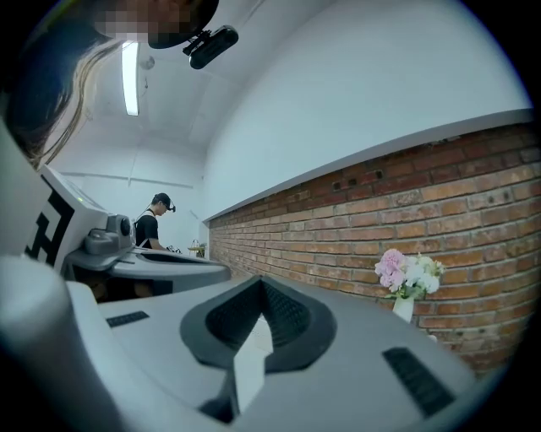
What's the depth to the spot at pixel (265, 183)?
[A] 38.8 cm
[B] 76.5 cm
B
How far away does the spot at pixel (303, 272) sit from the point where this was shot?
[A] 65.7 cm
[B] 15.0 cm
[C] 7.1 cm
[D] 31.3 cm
A
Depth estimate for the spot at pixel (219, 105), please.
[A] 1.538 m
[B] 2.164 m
A
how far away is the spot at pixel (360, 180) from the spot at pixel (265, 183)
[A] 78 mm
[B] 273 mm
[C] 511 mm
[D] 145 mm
C
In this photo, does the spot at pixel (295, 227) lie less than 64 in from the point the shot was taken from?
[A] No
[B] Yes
B
